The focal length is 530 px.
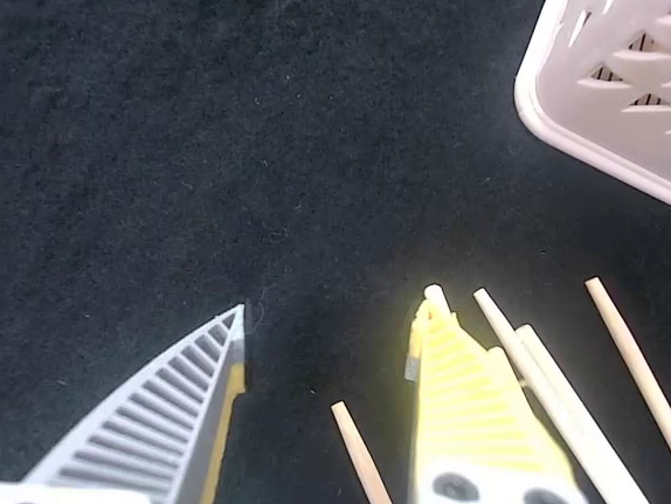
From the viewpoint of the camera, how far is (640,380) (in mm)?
178

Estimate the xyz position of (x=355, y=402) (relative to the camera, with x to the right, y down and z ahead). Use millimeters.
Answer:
(6, 45, 160)

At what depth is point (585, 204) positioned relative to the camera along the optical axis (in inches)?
7.45

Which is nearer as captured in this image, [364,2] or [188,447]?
[188,447]

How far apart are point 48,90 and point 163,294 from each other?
0.244 feet

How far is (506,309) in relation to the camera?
0.175 meters

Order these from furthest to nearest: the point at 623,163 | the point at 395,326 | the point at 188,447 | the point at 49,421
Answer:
the point at 623,163
the point at 395,326
the point at 49,421
the point at 188,447

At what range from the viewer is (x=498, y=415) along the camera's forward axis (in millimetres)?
97

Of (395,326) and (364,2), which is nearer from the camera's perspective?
(395,326)

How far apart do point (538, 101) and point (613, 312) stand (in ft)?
0.247

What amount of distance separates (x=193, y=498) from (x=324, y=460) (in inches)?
2.95

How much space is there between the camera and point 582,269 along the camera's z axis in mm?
183

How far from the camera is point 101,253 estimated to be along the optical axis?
0.155 meters

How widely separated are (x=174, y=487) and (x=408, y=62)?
0.518 feet

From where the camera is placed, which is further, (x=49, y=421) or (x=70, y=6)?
(x=70, y=6)

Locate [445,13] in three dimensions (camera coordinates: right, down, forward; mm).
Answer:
(40, -87, 196)

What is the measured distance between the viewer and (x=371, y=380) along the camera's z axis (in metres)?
0.162

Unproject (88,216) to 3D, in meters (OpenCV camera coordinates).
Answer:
(-0.074, -0.011, 0.157)

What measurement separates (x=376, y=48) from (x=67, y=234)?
0.120 metres

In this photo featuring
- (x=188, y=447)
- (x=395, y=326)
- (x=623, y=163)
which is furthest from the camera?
(x=623, y=163)

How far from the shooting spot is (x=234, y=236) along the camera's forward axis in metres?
0.163

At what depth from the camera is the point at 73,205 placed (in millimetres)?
157

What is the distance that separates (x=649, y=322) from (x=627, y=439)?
0.039m
